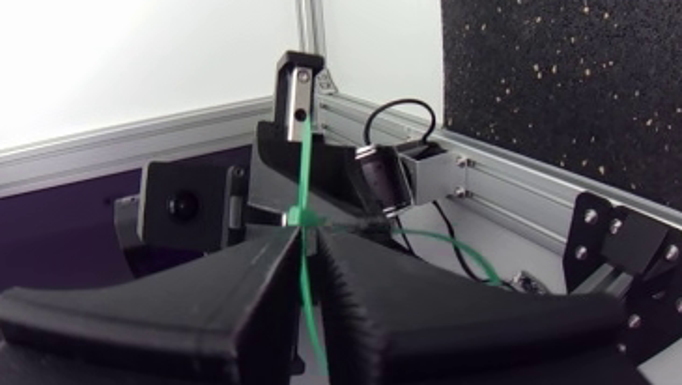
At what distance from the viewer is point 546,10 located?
0.347 metres

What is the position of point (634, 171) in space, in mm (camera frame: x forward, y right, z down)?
(316, 263, -8)

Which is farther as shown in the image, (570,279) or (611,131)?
(570,279)

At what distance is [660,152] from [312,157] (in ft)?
0.986

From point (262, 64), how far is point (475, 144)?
467mm

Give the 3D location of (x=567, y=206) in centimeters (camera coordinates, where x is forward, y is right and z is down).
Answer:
(37.2, 21.9, 2.1)

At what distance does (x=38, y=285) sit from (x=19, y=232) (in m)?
0.681

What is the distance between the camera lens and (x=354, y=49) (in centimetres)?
69.9

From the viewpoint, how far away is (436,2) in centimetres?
49.1

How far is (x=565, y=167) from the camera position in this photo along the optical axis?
386 mm

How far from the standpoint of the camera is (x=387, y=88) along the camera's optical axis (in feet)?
2.114

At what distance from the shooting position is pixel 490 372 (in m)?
0.044

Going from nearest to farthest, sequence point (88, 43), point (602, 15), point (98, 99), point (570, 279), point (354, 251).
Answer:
point (354, 251) < point (602, 15) < point (570, 279) < point (88, 43) < point (98, 99)

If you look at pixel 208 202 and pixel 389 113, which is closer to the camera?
pixel 208 202

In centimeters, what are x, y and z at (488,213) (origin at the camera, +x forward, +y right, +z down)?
(47.4, 17.1, 2.9)

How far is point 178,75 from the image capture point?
27.86 inches

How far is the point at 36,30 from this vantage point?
1.815ft

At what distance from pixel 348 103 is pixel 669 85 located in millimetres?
526

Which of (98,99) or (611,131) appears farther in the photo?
(98,99)

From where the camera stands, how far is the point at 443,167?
1.616ft

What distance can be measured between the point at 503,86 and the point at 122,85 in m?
0.617

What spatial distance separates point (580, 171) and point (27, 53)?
0.827 meters

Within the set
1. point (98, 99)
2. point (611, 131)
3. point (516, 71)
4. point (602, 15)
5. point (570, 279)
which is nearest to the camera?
point (602, 15)
